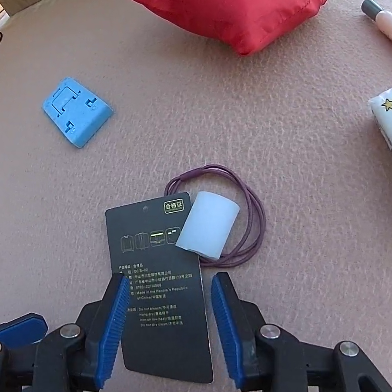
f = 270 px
the pink felt table near [298, 322] or the blue plastic plate near [77, 111] farther away = blue plastic plate
farther one between the spot at pixel [284, 60] and the dark grey card tag near [159, 288] = spot at pixel [284, 60]
depth at the small white block near [206, 229] (centimetres) = 12.1
closer to viewer the spot at pixel [339, 21] vs the spot at pixel [312, 327] = spot at pixel [312, 327]
